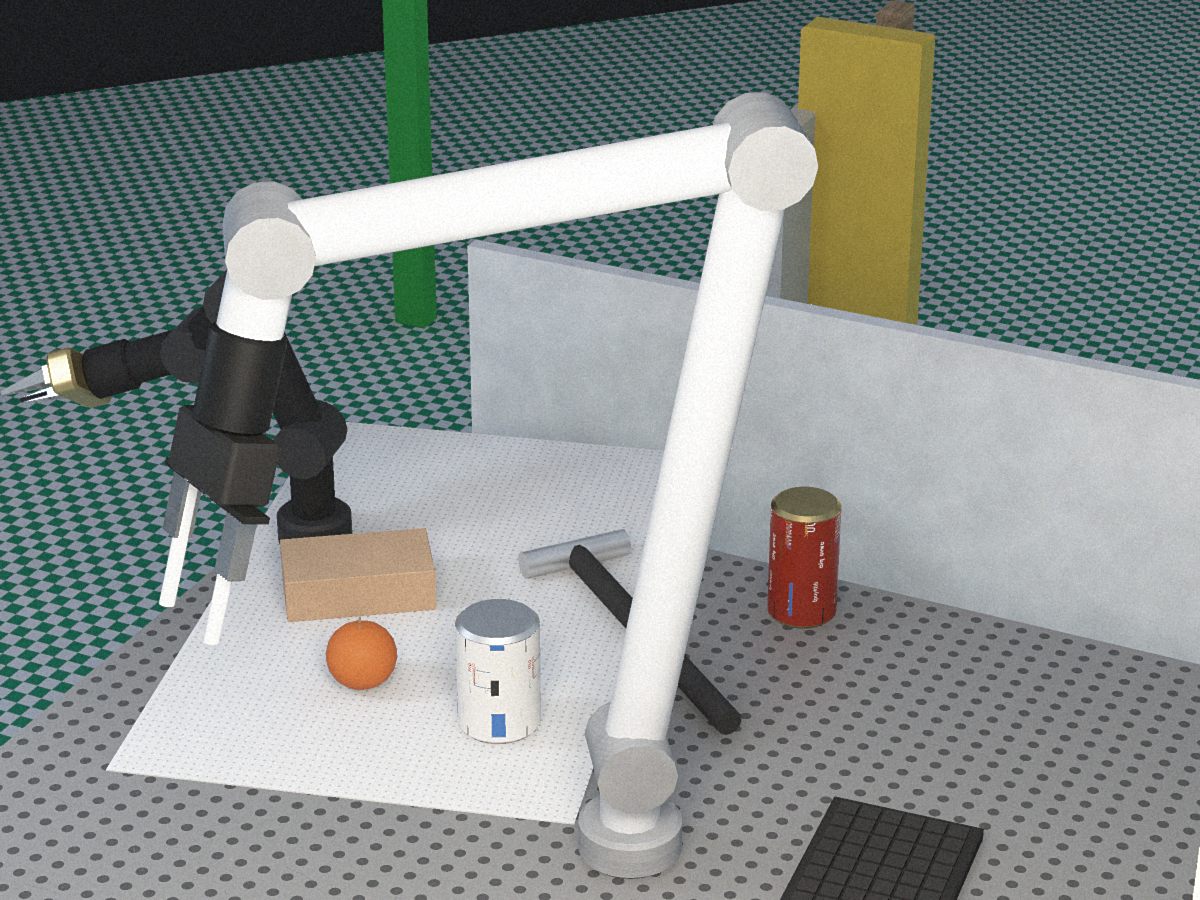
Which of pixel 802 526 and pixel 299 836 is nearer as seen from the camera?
pixel 299 836

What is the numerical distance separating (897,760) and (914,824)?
11.9 cm

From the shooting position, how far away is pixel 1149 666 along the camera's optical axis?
97.04 inches

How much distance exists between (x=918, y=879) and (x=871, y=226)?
69.52 inches

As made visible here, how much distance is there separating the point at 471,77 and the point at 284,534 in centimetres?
321.7

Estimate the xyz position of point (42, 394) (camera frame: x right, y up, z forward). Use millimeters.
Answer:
(-567, 56, 2703)

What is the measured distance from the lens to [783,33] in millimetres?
5985

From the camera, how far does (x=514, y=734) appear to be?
234.3 cm

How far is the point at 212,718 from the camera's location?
2385mm

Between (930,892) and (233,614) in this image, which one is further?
(233,614)

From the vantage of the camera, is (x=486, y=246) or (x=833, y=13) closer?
(x=486, y=246)

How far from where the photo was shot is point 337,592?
2.523 m

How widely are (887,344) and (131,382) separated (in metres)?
0.795

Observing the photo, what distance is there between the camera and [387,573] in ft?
8.283

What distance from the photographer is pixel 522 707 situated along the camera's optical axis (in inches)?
91.90

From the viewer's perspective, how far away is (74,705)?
240.6cm

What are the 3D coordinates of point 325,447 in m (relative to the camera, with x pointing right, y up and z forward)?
(-0.267, 0.002, 2.582)
